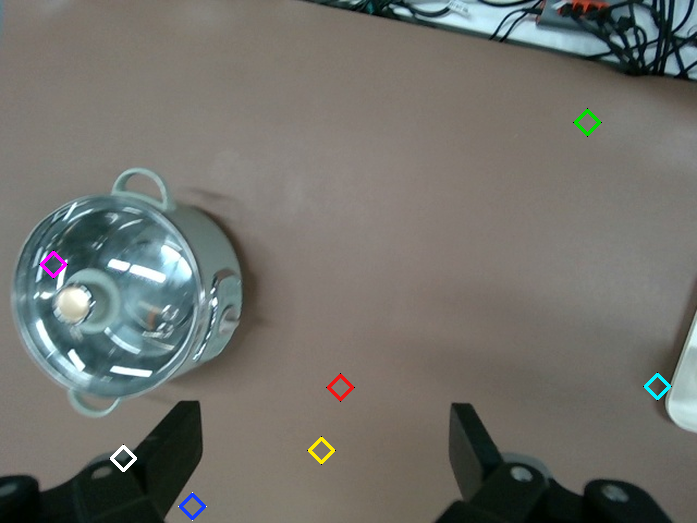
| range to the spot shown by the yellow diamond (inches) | 24.2 |
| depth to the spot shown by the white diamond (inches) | 4.5 |
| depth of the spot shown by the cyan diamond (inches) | 22.1 |
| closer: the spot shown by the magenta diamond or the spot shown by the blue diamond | spot shown by the magenta diamond |
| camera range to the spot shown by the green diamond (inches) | 21.8 |
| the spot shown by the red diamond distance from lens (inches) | 23.9 |
